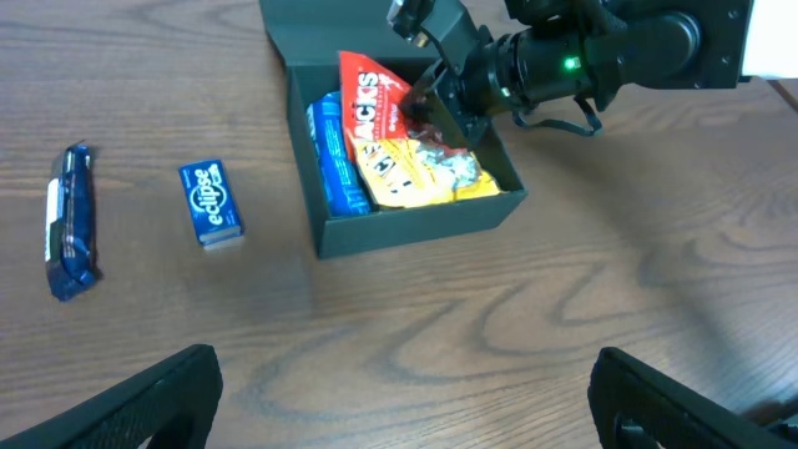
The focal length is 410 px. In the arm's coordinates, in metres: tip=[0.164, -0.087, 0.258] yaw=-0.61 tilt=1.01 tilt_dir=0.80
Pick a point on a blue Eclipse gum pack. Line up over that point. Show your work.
Blue Eclipse gum pack: pixel (208, 197)
Going straight down, the gripper lands at: (315, 432)
Gap right in the picture ≈ -0.121 m
Gap up in the picture ≈ 0.189 m
Picture right, in the arm's axes = (cos(yaw), sin(yaw)) = (cos(-0.61), sin(-0.61)) = (0.820, -0.573)
Picture up, in the arm's axes = (-sin(yaw), cos(yaw)) = (0.573, 0.820)
Move = gap right · picture right + gap up · picture up = -0.121 · (0.820, -0.573) + 0.189 · (0.573, 0.820) = (0.009, 0.224) m
Goal = tip + move = (0.164, -0.087) + (0.009, 0.224) = (0.173, 0.137) m
Length of the move = √(0.009² + 0.224²) = 0.224 m
Lined up before the move (within 0.02 m)? 0.224 ≥ 0.02, so no
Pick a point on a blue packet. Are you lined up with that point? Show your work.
Blue packet: pixel (70, 268)
Going straight down, the gripper lands at: (315, 432)
Gap right in the picture ≈ -0.206 m
Gap up in the picture ≈ 0.108 m
Picture right, in the arm's axes = (cos(yaw), sin(yaw)) = (cos(-0.61), sin(-0.61)) = (0.820, -0.573)
Picture up, in the arm's axes = (-sin(yaw), cos(yaw)) = (0.573, 0.820)
Move = gap right · picture right + gap up · picture up = -0.206 · (0.820, -0.573) + 0.108 · (0.573, 0.820) = (-0.107, 0.207) m
Goal = tip + move = (0.164, -0.087) + (-0.107, 0.207) = (0.057, 0.120) m
Length of the move = √((-0.107)² + 0.207²) = 0.233 m
Lined up (within 0.02 m)? 0.233 ≥ 0.02, so no
